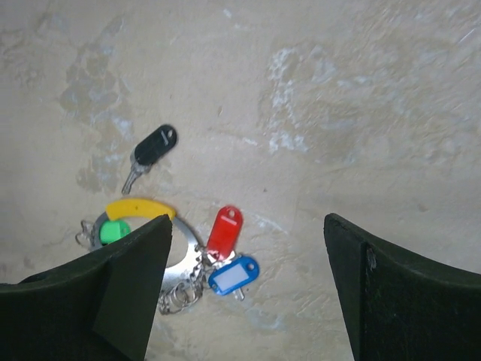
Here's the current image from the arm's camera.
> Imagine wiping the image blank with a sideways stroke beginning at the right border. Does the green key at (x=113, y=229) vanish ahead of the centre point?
No.
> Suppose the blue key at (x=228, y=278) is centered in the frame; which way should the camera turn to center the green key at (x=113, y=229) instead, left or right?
Left.
